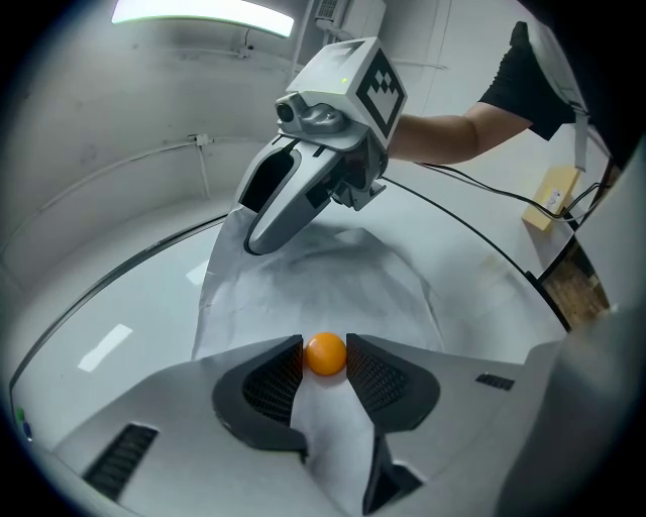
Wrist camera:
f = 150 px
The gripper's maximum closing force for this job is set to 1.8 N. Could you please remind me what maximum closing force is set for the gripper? The gripper's maximum closing force is set to 1.8 N.
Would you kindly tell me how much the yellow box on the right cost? Can't tell from the photo.
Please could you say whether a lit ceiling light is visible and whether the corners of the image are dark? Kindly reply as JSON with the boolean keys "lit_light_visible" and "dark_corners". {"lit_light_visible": true, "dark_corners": true}
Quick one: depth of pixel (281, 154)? Roughly 4.9 inches from the viewpoint.
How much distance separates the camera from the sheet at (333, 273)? It's 6.0 inches away.
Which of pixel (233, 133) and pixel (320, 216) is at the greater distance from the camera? Farther: pixel (233, 133)
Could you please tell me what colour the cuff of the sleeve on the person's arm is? The sleeve cuff is black.
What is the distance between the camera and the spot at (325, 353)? Close to 4.1 inches.
